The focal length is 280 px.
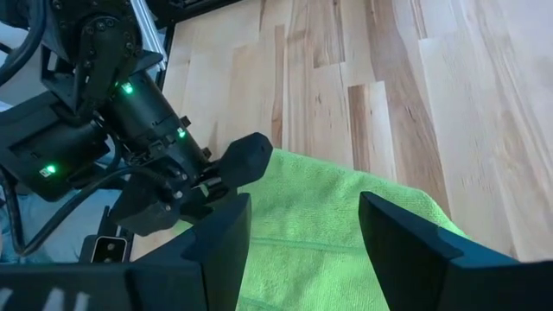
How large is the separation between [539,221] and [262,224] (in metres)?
0.261

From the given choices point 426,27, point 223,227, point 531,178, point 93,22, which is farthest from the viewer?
point 426,27

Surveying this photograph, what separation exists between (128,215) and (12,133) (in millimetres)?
90

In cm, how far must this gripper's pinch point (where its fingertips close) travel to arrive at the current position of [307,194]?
21.3

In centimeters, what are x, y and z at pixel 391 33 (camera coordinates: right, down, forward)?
(14.1, -15.3, 34.8)

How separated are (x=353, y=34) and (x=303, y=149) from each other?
0.169 m

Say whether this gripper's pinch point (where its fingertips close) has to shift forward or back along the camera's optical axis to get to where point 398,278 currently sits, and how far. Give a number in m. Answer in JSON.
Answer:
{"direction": "back", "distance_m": 0.032}

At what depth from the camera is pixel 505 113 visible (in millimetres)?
276

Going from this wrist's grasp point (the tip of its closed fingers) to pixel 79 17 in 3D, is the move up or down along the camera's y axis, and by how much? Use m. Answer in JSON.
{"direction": "up", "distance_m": 0.099}

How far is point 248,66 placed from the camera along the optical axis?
1.359 ft

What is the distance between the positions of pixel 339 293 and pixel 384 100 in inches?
8.47

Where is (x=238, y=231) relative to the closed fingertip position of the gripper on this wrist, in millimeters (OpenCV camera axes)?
(-23, 5, -23)

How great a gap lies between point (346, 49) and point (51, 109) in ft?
1.040

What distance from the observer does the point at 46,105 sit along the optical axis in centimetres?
18.9

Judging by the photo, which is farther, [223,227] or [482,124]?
[482,124]

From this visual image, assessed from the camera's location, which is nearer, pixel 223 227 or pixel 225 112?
pixel 223 227

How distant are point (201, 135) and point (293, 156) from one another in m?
0.149

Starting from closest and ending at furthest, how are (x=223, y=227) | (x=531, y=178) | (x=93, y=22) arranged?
1. (x=223, y=227)
2. (x=93, y=22)
3. (x=531, y=178)

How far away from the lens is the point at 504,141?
0.269 meters

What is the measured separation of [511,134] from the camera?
0.880 ft

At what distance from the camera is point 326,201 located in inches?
12.23

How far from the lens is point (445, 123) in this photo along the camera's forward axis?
29.3 cm

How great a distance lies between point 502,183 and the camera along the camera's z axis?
25.9cm

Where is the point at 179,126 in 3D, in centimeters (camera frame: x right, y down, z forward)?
(-8.2, -2.5, 23.3)

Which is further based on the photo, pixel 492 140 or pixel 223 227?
pixel 492 140

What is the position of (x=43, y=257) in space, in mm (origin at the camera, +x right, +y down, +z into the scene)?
(-424, 183, 501)

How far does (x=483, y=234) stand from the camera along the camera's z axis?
252 millimetres
